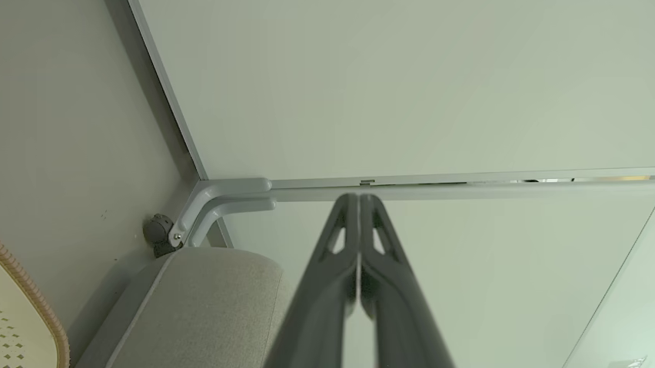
### What's the distance to the surface at (617, 303) from the camera position, in m?
1.153 meters

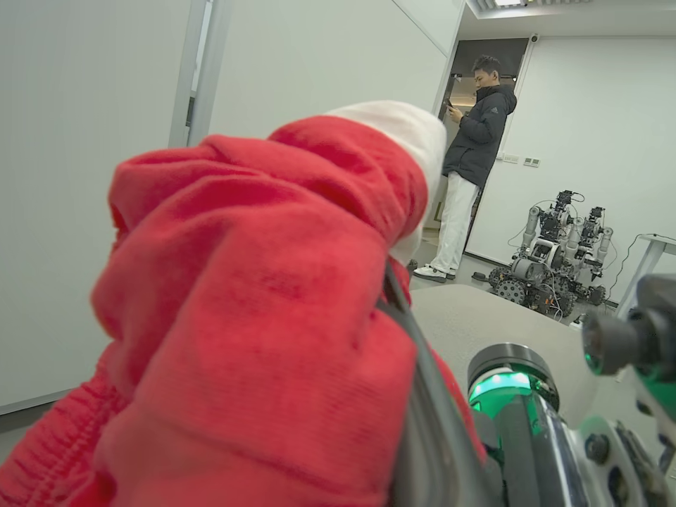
### What's the distance to the surface at (567, 274) from the camera position, in m?
2.472 meters

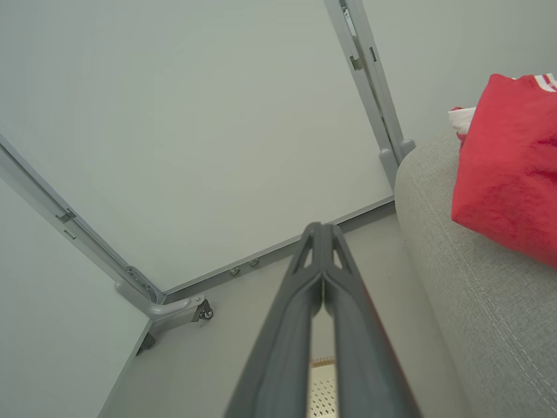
### What's the distance to the surface at (426, 403) from the camera position, in m?
0.455 meters

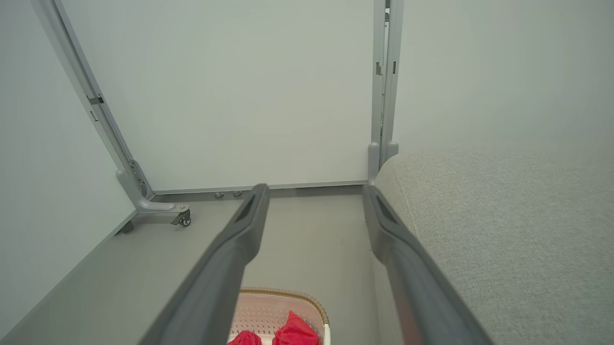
### What's the distance to the surface at (263, 298) from the camera position, in m?
0.481 meters

